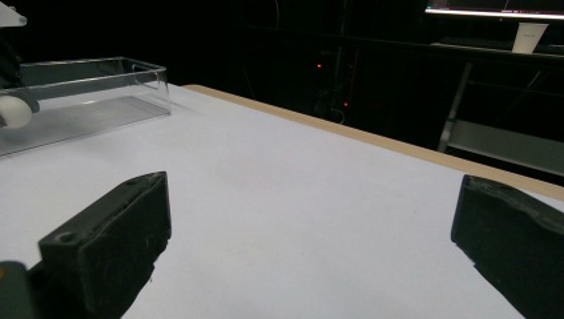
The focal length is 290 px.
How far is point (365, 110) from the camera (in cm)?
172.4
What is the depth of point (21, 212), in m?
0.26
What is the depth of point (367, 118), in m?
1.72
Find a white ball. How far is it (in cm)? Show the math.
Pixel: (15, 108)
Edges: (15, 97), (15, 128)
Size in pixels = 128 - 97 = 31 px
Real size ≈ 3.8 cm
Distance = focal length · real size / size in pixels = 290 · 3.8 / 31 = 35.5 cm
